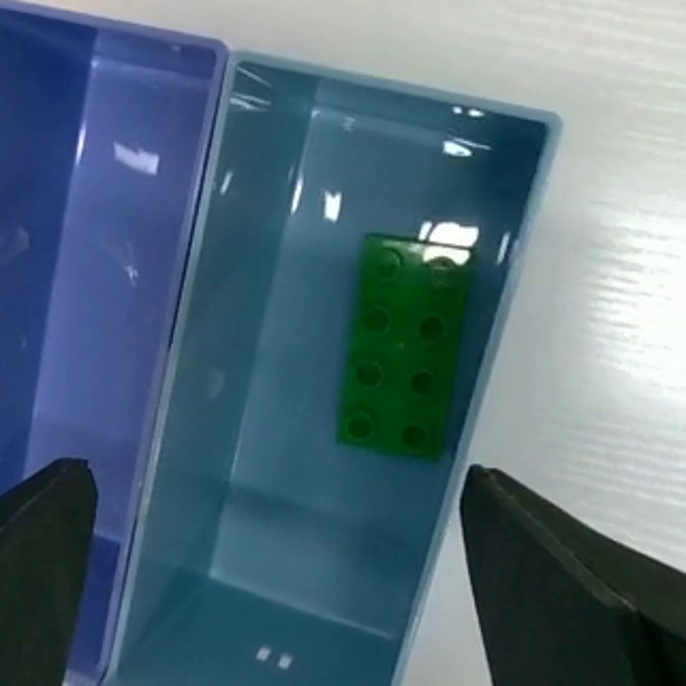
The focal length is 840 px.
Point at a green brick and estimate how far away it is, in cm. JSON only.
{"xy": [411, 283], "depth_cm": 24.2}
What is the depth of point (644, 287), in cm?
23.8
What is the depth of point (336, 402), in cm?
26.2
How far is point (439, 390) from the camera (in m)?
0.244
